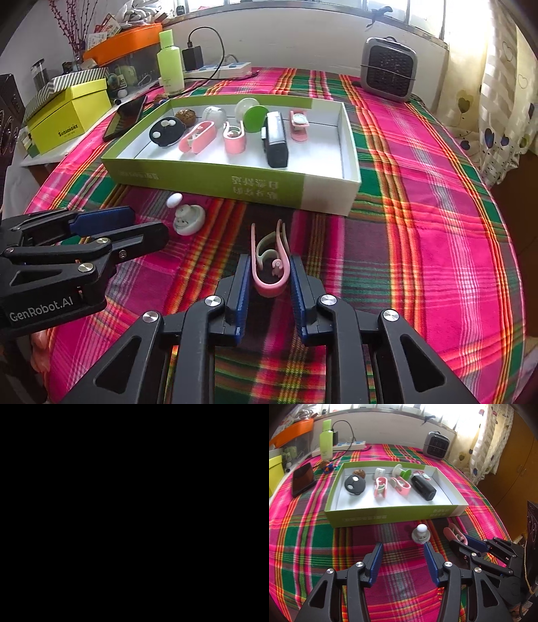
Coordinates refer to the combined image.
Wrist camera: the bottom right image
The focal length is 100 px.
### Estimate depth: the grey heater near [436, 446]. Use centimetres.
~37.1 centimetres

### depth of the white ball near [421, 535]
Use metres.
~0.133 metres

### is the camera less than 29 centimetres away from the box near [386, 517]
Yes

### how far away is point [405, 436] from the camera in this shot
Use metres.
~0.490 metres

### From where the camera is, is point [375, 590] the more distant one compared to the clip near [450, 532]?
No

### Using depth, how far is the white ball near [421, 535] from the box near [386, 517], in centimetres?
~5.2 centimetres

